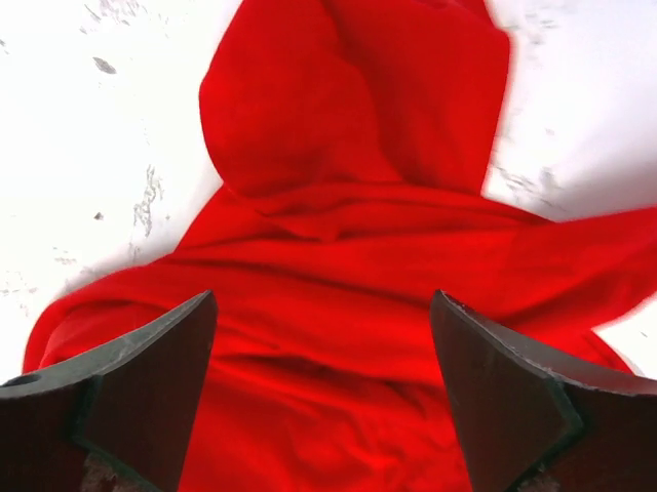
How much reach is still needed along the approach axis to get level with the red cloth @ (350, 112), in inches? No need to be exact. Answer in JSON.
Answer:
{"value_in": 4}
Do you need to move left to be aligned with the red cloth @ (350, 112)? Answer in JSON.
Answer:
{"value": false}
